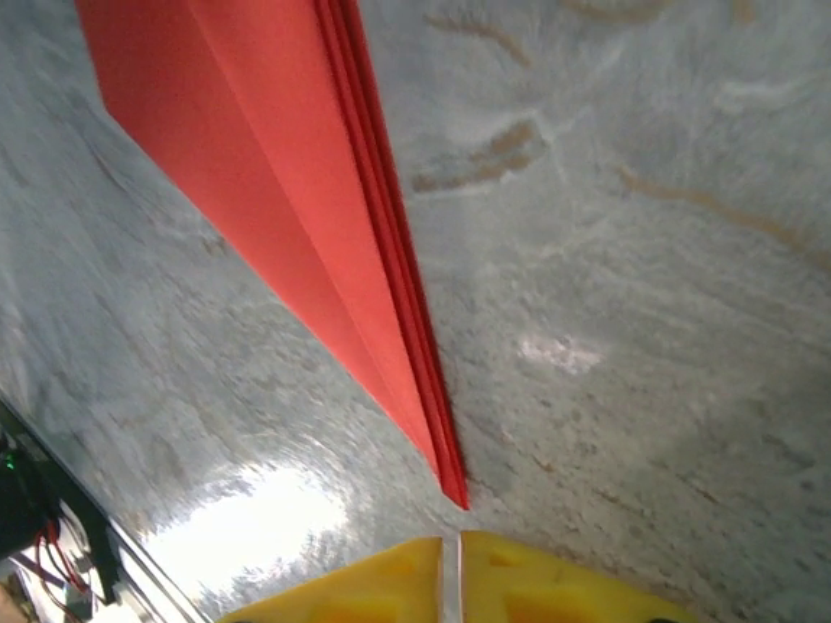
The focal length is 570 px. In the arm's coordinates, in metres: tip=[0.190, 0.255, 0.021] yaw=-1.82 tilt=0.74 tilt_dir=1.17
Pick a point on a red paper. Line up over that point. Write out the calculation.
Red paper: at (249, 97)
Spot straight below the gripper: (490, 531)
Gap right in the picture ≈ -0.053 m
Gap up in the picture ≈ 0.074 m
Picture right, in the arm's axes = (cos(yaw), sin(yaw)) = (cos(-1.82), sin(-1.82)) = (-0.247, -0.969)
Picture up, in the arm's axes = (-sin(yaw), cos(yaw)) = (0.969, -0.247)
Move = gap right × picture right + gap up × picture up = -0.053 × (-0.247, -0.969) + 0.074 × (0.969, -0.247) = (0.085, 0.033) m
Target = tip + move = (0.190, 0.255) + (0.085, 0.033) = (0.275, 0.288) m
Distance to move = √(0.085² + 0.033²) = 0.091 m
Lined up before moving (within 0.02 m)? 0.091 ≥ 0.02, so no
